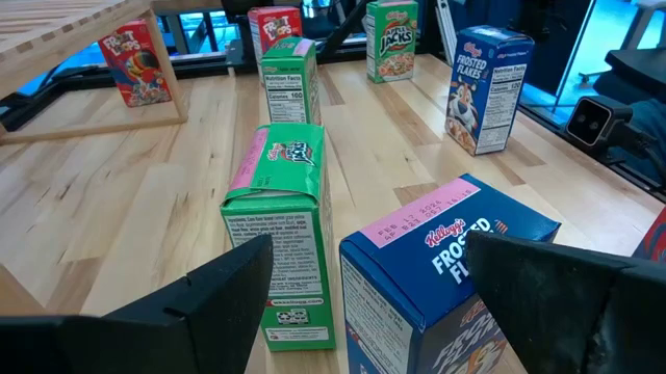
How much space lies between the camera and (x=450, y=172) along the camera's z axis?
0.367 metres

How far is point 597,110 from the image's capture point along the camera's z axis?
0.361 meters

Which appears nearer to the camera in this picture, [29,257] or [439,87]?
[29,257]

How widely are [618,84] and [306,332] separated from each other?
67.2 cm

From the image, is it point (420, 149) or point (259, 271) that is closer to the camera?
point (259, 271)

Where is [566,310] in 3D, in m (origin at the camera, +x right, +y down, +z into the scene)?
(0.045, 0.023, 0.064)

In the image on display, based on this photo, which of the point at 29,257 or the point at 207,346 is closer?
the point at 207,346

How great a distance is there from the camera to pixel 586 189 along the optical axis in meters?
0.327

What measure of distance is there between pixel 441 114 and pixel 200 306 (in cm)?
48.0

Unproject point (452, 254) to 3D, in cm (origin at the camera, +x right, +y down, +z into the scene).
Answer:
(3.9, 2.2, 11.4)

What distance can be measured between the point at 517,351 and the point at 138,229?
32.9 cm

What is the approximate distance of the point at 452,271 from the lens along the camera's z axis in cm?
10.9

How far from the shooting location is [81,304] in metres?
0.251

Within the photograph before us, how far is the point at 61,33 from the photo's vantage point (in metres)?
0.226

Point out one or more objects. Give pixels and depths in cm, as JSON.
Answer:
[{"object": "green box", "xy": [283, 224], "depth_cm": 14.9}]

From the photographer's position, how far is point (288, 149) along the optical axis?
16.9 centimetres

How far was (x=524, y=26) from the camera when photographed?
0.769 metres

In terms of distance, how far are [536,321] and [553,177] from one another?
33.4cm
